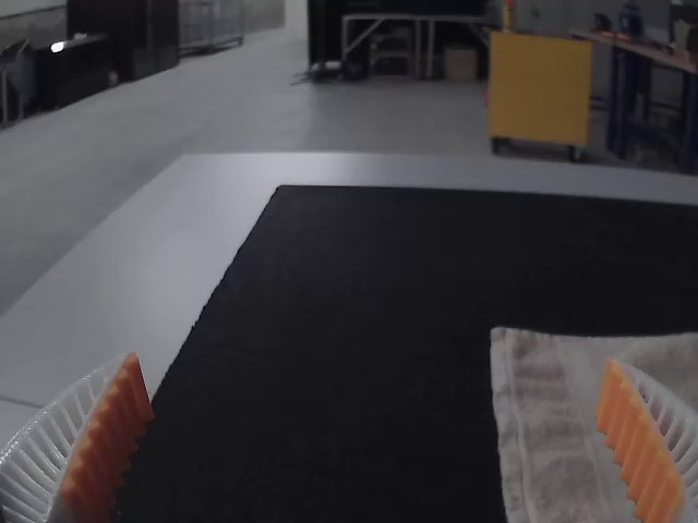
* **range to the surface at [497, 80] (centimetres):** 370
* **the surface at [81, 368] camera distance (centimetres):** 47
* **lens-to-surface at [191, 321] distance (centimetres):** 55
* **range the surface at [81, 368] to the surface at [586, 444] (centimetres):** 42
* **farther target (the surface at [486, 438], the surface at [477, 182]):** surface at [477, 182]
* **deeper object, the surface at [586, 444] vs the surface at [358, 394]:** surface at [358, 394]
